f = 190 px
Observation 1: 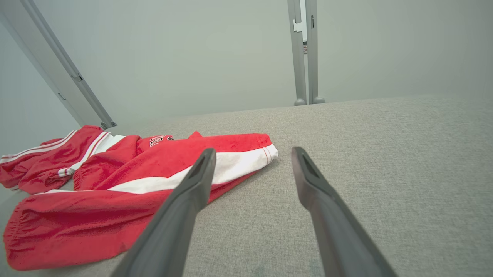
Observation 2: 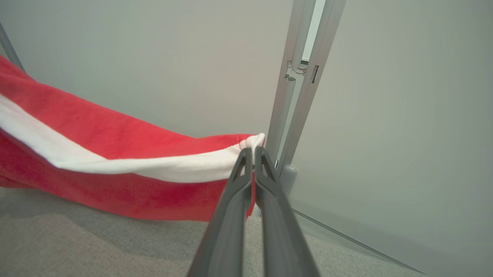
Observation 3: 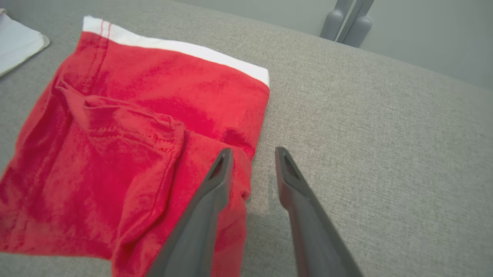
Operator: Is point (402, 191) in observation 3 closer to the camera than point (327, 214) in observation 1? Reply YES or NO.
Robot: NO
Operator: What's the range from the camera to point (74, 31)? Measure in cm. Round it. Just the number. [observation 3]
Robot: 23
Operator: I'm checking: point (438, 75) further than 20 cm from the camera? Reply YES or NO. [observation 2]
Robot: YES
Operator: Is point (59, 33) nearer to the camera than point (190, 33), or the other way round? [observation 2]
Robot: point (190, 33)
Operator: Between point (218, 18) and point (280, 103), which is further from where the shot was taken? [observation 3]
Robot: point (218, 18)
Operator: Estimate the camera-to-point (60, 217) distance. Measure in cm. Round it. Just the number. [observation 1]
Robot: 21
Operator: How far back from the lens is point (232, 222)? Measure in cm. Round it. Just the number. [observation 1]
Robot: 21
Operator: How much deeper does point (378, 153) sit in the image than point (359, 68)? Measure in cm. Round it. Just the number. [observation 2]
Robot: 7
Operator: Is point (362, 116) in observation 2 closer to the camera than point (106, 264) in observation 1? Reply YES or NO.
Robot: NO
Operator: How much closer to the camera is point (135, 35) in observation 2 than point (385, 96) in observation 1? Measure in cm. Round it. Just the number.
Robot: 20
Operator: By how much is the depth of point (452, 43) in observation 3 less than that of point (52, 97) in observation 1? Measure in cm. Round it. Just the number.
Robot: 36
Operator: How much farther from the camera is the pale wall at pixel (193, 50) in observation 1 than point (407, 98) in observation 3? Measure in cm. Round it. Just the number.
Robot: 50
